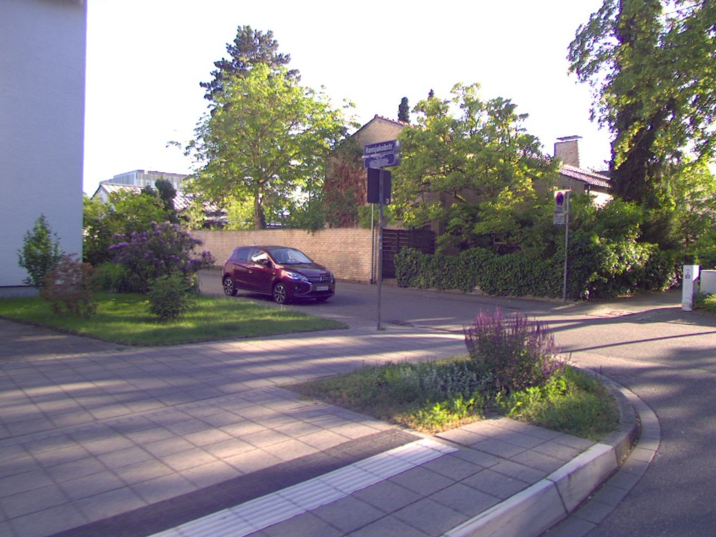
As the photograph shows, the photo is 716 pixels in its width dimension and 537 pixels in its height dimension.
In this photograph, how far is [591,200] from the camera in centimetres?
1932

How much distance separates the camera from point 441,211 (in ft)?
62.2

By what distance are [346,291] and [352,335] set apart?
9713mm

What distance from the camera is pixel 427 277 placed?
63.0ft

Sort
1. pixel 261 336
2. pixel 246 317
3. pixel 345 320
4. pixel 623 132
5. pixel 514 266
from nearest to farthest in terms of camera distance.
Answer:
pixel 261 336
pixel 246 317
pixel 345 320
pixel 514 266
pixel 623 132

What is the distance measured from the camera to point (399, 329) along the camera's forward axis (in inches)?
391

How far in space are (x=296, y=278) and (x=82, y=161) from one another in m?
5.83

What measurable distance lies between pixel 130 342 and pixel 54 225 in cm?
526

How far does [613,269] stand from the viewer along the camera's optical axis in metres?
16.5

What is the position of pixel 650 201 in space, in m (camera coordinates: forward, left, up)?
(21.69, -11.34, 2.55)

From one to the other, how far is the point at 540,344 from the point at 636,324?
3.80 m

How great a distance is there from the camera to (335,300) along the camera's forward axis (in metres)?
15.3

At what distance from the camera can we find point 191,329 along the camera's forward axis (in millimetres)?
8007

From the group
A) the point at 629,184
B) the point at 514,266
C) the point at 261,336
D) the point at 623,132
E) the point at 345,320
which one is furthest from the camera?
the point at 629,184

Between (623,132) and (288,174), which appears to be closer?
(623,132)

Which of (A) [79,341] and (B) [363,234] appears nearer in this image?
(A) [79,341]

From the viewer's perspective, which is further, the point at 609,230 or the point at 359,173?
the point at 359,173

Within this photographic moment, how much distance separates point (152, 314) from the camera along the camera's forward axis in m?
8.74

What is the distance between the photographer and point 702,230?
102ft

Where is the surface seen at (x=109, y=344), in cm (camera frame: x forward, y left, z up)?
(716, 334, -98)

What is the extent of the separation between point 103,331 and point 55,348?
930 millimetres

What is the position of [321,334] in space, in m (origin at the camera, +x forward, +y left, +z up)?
(8.71, 0.59, -1.02)

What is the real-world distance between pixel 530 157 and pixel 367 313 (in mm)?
8283
